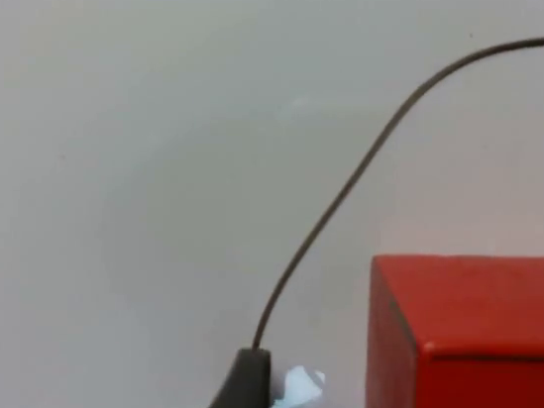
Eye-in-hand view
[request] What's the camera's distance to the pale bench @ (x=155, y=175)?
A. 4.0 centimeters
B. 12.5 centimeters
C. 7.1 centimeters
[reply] B.
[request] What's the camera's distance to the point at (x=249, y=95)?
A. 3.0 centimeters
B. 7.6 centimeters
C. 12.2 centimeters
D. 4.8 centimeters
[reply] C.
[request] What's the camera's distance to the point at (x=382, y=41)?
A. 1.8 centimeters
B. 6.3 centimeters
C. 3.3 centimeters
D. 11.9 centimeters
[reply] D.
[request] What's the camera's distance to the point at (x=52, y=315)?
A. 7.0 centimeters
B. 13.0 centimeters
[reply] B.
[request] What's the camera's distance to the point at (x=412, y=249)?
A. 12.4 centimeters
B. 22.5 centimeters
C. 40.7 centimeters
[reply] A.
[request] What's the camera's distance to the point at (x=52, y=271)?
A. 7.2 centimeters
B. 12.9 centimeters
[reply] B.
